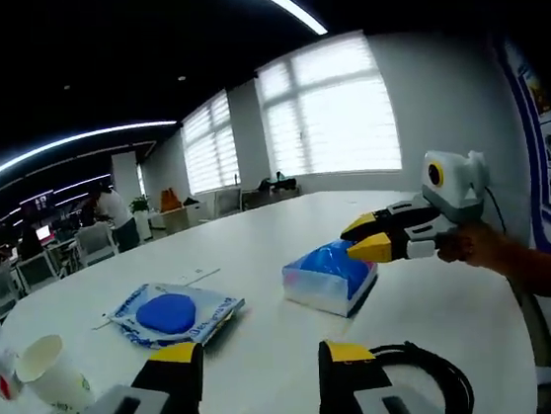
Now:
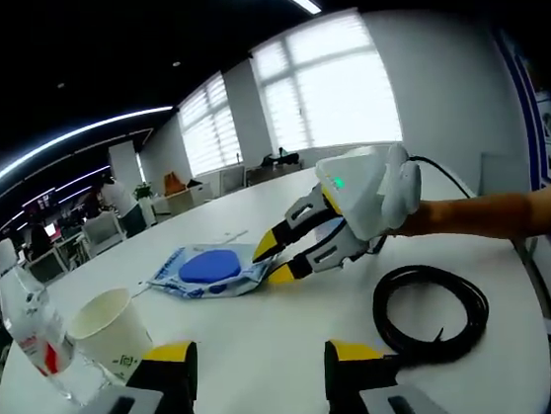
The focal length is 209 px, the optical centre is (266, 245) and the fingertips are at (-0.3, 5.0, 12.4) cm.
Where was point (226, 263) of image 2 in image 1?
[179, 314]
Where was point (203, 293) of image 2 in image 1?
[152, 344]
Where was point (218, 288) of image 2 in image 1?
[164, 342]
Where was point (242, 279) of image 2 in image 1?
[186, 338]
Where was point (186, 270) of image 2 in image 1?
[142, 312]
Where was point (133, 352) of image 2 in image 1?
[67, 400]
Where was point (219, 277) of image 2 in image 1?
[169, 329]
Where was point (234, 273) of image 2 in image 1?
[183, 328]
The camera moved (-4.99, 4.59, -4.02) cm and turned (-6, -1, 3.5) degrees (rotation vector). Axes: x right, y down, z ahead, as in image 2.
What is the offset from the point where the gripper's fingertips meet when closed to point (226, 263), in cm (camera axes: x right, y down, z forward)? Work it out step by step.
Same point in image 1: (179, 314)
Lens distortion: too large to triangulate
Depth by eye ≈ 32.1 cm
Right of the camera = (x − centre x) × depth ÷ focal length = (226 − 266) × 32.1 ÷ 209 = -6.1 cm
Down from the camera = (y − centre y) × depth ÷ focal length = (263 − 245) × 32.1 ÷ 209 = 2.8 cm
From the fingertips = (right, down, depth) − fingertips = (-6.1, 2.8, 32.1) − (-0.3, 5.0, 12.4) = (-5.8, -2.2, 19.7) cm
Would the fingertips close on that exact spot? no
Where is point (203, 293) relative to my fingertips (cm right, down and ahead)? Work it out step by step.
Same point in image 1: (152, 344)
Lens distortion: too large to triangulate
Depth by eye ≈ 27.5 cm
Right of the camera ≈ -8.7 cm
Down from the camera ≈ 6.7 cm
From the fingertips = (right, down, depth) − fingertips = (-8.7, 6.7, 27.5) − (-0.3, 5.0, 12.4) = (-8.4, 1.7, 15.1) cm
Would the fingertips close on that exact spot? no
